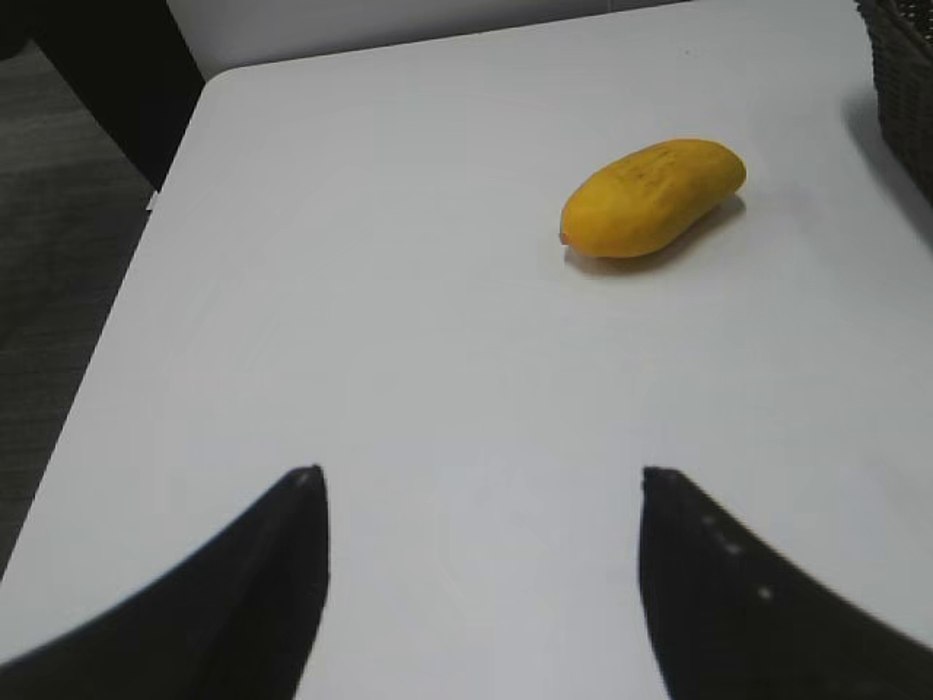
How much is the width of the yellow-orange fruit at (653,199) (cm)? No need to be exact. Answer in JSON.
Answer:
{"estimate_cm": 6}
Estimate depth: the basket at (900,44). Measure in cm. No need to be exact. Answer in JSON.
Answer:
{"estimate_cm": 40}
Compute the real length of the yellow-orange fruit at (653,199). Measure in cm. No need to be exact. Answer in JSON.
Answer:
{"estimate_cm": 12}
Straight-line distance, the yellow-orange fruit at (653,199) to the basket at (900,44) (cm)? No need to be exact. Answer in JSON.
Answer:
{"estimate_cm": 15}
